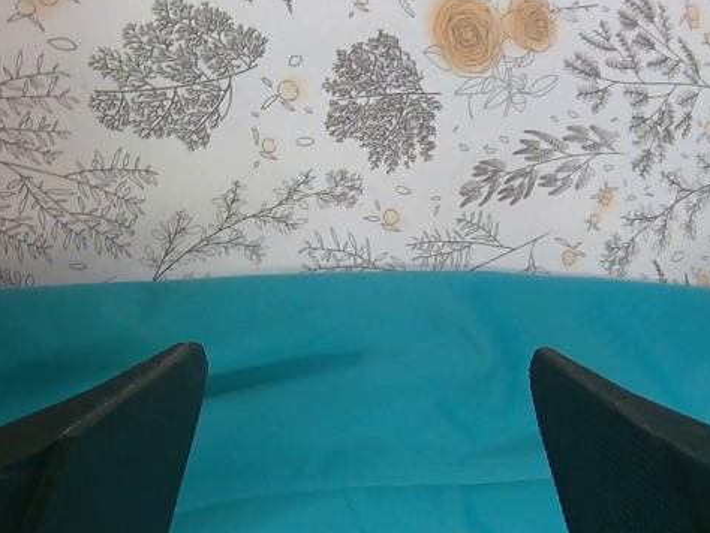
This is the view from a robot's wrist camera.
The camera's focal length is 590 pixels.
Checking the spot at <69, 336> against the spot at <59, 518>, the one with less depth is the spot at <59, 518>.
Comparing the spot at <279, 41> with the spot at <580, 26>, the object at greater depth is the spot at <580, 26>.
The distance from the spot at <328, 15> to the spot at <69, 336> is 172 millimetres.
Relative to the camera, the spot at <668, 461> sits at a depth of 79 millimetres.
The actual distance between the spot at <279, 41> and the spot at <668, 461> is close to 229 millimetres.
The spot at <66, 216> lies at roughly 226 millimetres from the camera.
